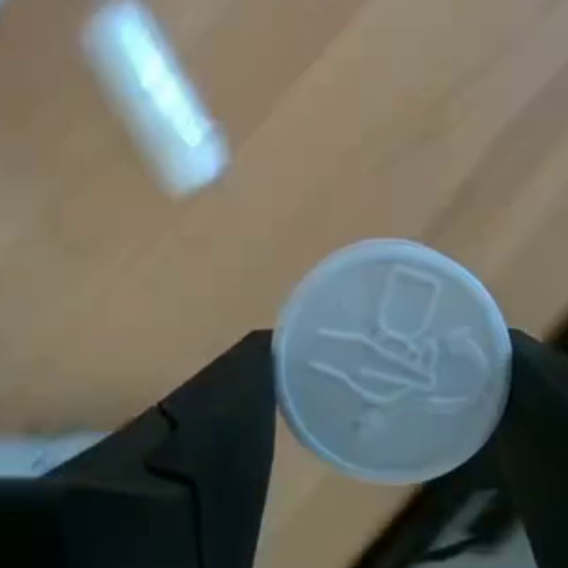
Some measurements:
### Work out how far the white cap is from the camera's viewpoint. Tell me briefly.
Looking through the camera, the white cap is about 10 cm away.

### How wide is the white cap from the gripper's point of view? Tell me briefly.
The white cap measures 4 cm across.

